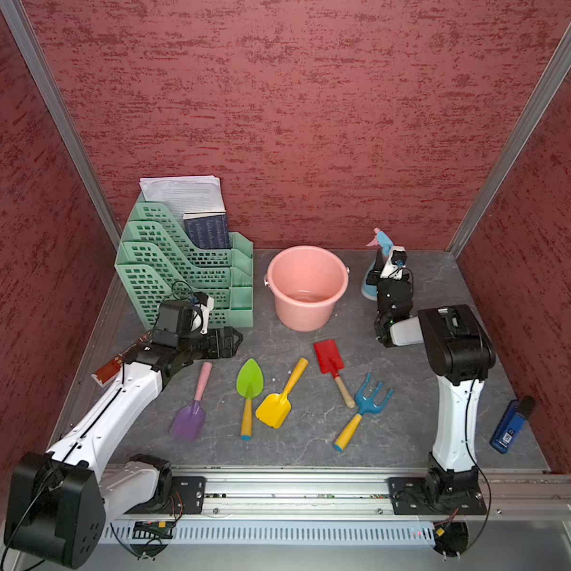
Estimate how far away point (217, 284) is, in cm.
111.8
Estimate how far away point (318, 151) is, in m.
0.966
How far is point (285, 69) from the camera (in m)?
0.804
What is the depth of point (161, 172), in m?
1.027
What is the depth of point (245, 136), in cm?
93.2
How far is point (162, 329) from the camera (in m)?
0.641
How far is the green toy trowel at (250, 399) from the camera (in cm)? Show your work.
Real size ≈ 21.2 cm
Opposite edges: (250, 358), (250, 440)
Size in the image = 440 - 358 = 82 px
Focal length ≈ 340 px
Distance = focal length · real size / size in the image = 340 · 21.2 / 82 = 87.9 cm
